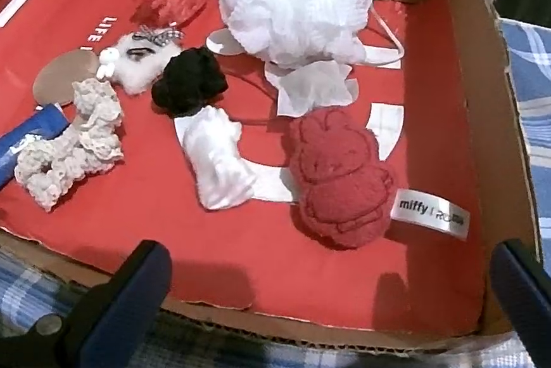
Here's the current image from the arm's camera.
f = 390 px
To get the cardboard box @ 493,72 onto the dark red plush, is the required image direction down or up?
down

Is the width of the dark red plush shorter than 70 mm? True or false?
true

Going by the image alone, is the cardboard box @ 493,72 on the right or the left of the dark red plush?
right

